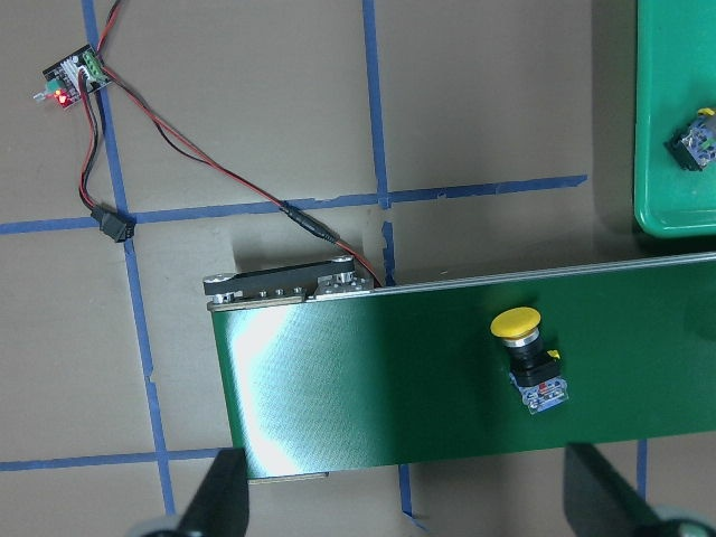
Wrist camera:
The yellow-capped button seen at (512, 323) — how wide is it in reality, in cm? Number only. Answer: 2.5
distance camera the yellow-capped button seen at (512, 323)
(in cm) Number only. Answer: 40.9
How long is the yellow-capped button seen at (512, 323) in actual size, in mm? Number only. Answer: 35
